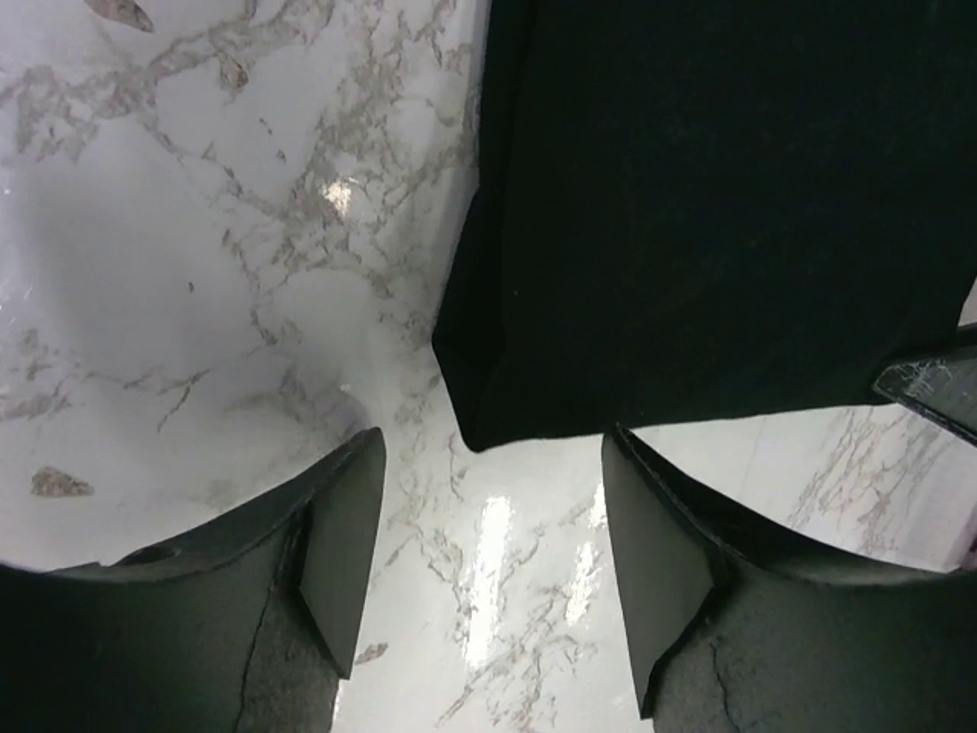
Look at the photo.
Q1. Give me the side offset to the black cloth seen at (721,220), measured from the fingertips. (in millimetres) Use signs: + is right.
A1. 70

Q2. Would the gripper still be short of the black cloth seen at (721,220) after advancing 30 mm in the direction it points?
A2. Yes.

